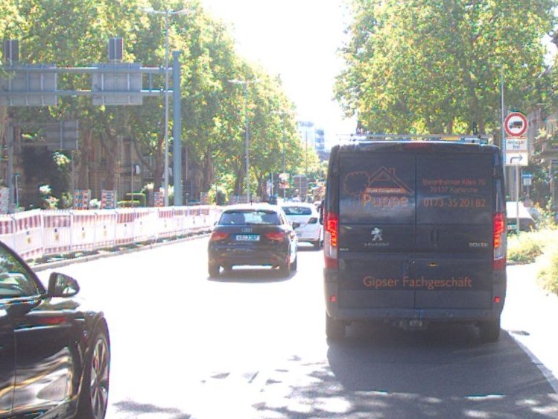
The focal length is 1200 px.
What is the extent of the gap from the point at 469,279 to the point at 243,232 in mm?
12006

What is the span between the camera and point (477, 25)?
216 feet

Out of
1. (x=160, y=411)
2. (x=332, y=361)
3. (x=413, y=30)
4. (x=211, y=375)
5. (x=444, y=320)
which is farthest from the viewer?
(x=413, y=30)

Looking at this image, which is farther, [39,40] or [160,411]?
[39,40]

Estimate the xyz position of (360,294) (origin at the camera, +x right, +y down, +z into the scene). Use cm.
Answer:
(86, 85, 1269)

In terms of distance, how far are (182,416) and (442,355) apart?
4080 millimetres

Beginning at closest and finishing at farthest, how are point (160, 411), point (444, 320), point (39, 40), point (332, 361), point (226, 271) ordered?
point (160, 411)
point (332, 361)
point (444, 320)
point (226, 271)
point (39, 40)

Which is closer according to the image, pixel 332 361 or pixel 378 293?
pixel 332 361

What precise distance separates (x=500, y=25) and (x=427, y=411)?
58770 mm

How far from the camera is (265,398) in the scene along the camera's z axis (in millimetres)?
9438

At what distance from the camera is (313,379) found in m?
10.5

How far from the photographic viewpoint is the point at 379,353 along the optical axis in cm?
1227

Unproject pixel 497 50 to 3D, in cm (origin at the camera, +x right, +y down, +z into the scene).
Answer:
(1218, -851, 6644)

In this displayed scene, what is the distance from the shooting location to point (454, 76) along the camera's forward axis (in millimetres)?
67688

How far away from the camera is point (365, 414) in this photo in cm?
874

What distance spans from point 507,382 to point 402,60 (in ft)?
188

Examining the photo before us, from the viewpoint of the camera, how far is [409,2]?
71.5m

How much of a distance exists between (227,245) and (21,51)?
132 feet

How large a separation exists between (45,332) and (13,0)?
48170mm

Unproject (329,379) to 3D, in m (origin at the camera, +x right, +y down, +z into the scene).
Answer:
(0.44, 1.40, 10.42)

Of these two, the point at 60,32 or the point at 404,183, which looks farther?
the point at 60,32

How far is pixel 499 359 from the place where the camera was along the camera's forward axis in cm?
1166

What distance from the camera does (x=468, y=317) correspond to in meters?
12.5
